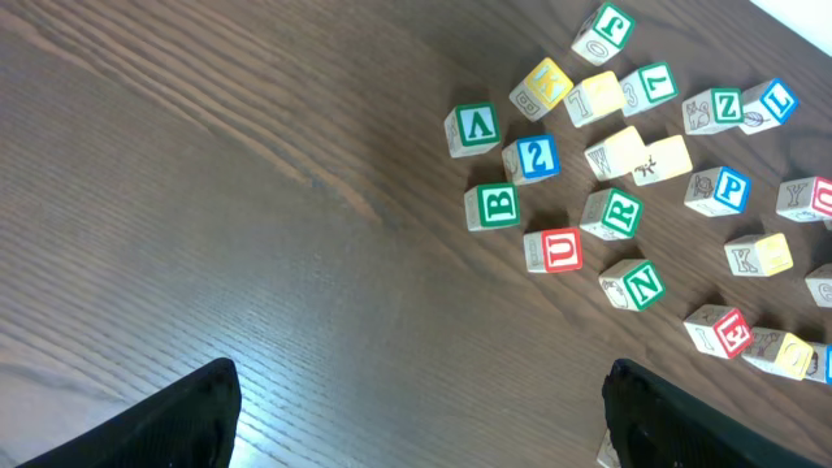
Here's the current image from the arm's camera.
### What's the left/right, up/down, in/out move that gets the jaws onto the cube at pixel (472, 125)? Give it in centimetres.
3.8 cm right, 1.0 cm up, 23.2 cm forward.

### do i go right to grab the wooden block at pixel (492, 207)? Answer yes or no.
Yes.

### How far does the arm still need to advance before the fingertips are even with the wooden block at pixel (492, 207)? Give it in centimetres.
20.5 cm.

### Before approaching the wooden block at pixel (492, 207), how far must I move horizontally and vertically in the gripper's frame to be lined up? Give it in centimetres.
5.1 cm right, 4.2 cm down.

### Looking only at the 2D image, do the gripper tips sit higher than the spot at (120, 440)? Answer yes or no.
Yes.

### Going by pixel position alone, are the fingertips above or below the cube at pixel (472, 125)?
Below.

